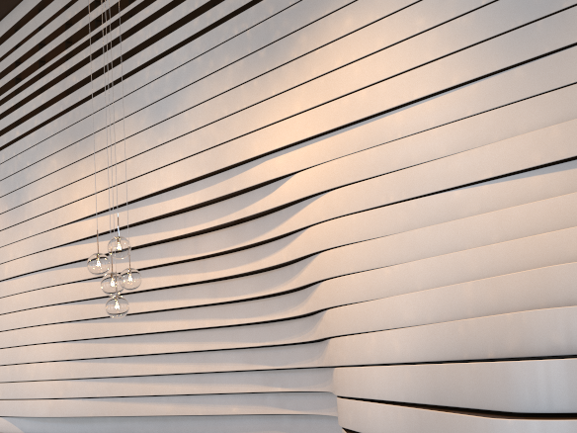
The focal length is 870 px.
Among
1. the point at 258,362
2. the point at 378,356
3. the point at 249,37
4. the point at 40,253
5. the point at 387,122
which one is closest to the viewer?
the point at 378,356

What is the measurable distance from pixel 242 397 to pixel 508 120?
3.51m

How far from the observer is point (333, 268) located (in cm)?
535

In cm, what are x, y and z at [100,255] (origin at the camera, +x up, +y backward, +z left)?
(-28, -615, 135)

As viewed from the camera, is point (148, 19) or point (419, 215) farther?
point (148, 19)

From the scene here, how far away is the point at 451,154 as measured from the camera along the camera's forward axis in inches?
187

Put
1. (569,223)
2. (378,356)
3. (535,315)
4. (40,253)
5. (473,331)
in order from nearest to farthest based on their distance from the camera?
(535,315)
(473,331)
(569,223)
(378,356)
(40,253)

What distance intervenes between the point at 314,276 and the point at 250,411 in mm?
1892

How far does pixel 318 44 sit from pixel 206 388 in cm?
307

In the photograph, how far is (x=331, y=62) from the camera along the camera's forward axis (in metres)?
5.48

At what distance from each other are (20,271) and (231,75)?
3.70m

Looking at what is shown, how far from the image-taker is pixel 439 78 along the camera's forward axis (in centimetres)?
485

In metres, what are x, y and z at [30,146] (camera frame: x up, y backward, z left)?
(0.71, -8.68, 2.60)

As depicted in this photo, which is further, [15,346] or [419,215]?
[15,346]

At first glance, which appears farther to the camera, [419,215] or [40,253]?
[40,253]

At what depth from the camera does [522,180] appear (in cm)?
438

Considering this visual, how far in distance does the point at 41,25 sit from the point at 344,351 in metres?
5.49

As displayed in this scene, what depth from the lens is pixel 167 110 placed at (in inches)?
268

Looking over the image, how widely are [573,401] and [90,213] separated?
5.59m

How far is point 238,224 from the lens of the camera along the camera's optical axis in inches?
253

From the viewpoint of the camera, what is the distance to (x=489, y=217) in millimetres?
4366

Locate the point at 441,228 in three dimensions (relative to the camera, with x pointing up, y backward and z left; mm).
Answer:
(-69, -4624, -787)

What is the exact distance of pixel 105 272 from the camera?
243 inches
